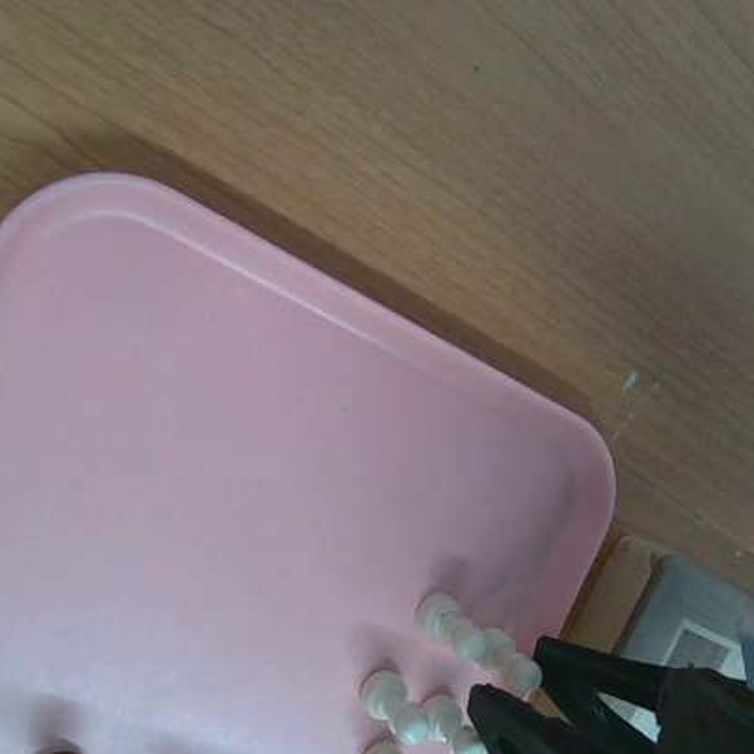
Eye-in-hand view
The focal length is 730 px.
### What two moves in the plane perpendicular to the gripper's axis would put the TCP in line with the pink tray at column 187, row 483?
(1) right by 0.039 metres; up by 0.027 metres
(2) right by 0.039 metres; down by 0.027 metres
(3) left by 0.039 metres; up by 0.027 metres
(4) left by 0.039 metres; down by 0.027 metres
(4)

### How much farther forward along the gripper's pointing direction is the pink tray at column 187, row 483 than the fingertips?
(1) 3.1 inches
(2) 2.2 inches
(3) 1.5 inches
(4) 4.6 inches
(4)

